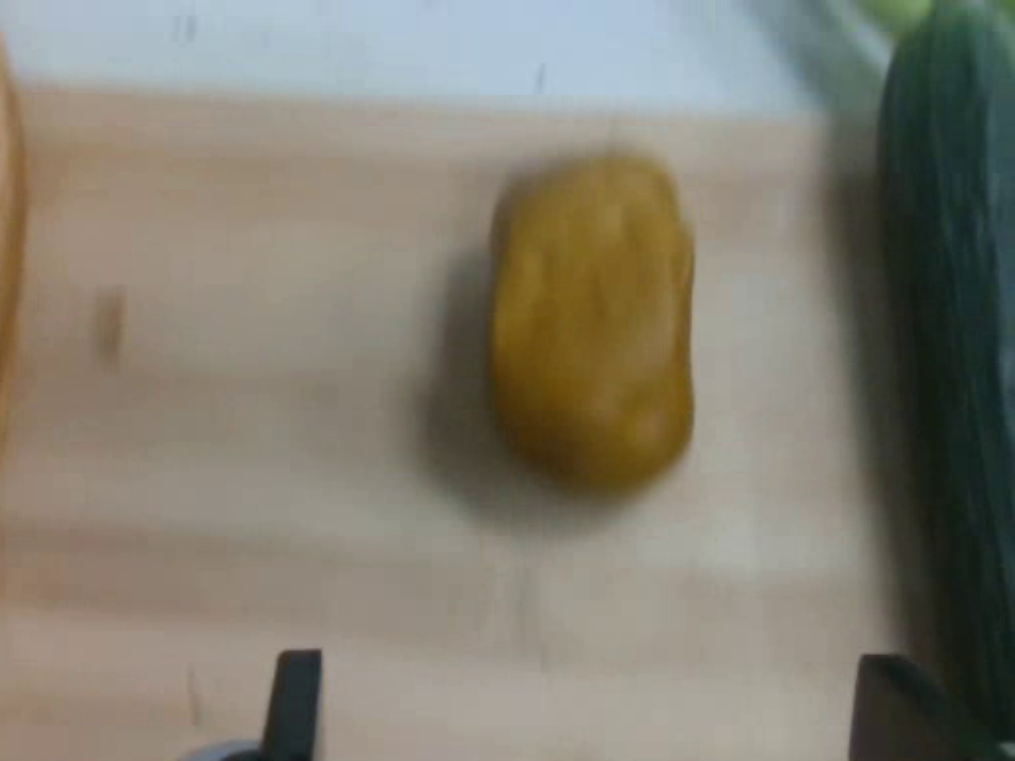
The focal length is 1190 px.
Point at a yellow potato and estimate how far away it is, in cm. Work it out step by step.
Position in the image: (592, 245)
Opposite edges: (592, 162), (592, 489)
Apparent span = 489 - 162 = 327 px
Real span ≈ 8.8 cm
Depth = focal length * real span / apparent span = 1190 * 8.8 / 327 = 32.0 cm
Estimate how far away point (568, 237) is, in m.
0.316
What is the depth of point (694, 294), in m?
0.363
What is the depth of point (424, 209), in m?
0.374
